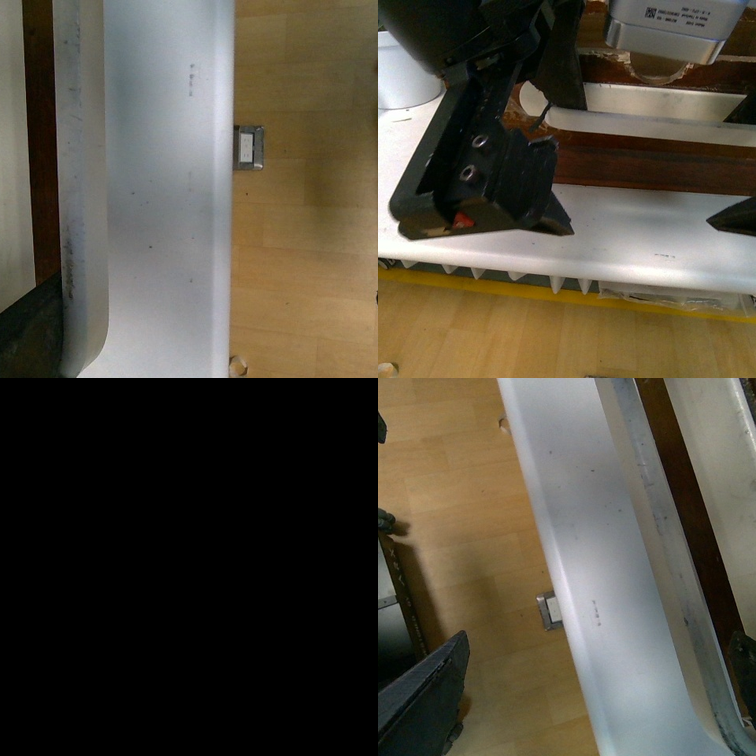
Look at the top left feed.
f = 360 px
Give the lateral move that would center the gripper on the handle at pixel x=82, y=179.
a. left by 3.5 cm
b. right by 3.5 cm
a
